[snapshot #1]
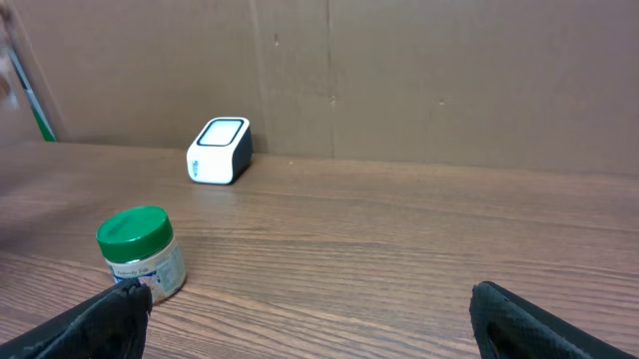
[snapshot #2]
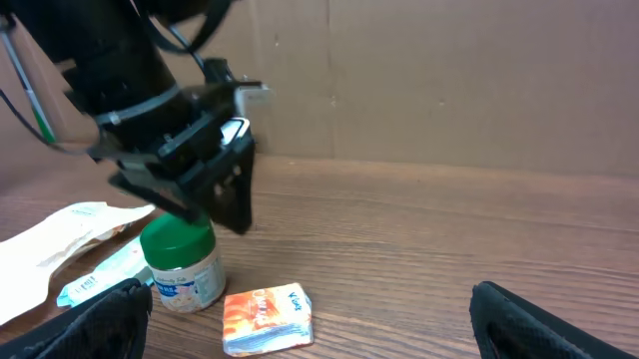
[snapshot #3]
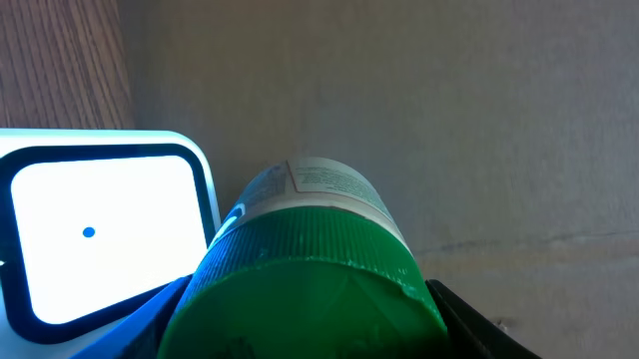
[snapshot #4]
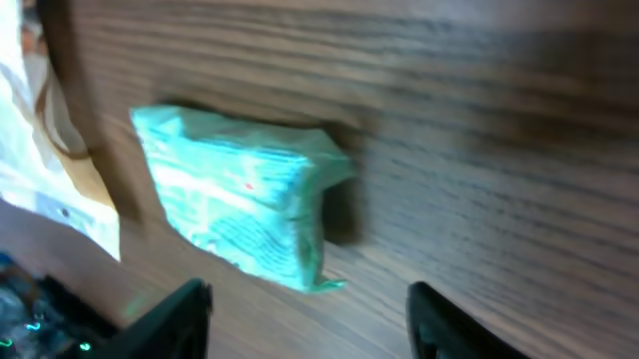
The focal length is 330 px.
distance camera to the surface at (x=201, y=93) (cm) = 15.7
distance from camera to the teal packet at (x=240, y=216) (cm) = 13.9
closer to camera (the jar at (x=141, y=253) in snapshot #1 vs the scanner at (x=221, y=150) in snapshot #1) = jar
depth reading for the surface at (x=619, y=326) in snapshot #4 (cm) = 11.5
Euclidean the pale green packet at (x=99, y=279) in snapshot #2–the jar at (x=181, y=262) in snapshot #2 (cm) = 12.6
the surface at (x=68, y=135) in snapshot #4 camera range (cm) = 21.4
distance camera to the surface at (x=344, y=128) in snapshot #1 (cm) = 62.4
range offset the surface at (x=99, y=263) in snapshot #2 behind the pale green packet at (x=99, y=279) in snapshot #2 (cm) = 5.6
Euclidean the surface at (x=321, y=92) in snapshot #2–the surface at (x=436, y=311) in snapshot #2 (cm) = 42.9
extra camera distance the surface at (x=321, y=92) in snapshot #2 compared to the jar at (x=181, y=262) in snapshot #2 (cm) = 31.6
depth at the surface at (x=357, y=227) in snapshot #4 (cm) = 15.1
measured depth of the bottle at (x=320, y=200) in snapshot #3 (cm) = 8.7
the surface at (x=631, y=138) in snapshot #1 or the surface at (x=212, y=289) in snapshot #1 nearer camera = surface at (x=212, y=289) in snapshot #1
